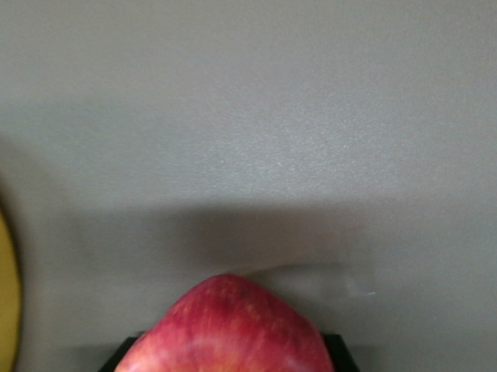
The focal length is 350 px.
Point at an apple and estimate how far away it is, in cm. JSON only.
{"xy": [231, 359], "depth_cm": 8.9}
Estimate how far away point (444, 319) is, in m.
0.144
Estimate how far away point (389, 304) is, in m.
0.144
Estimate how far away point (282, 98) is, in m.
0.141
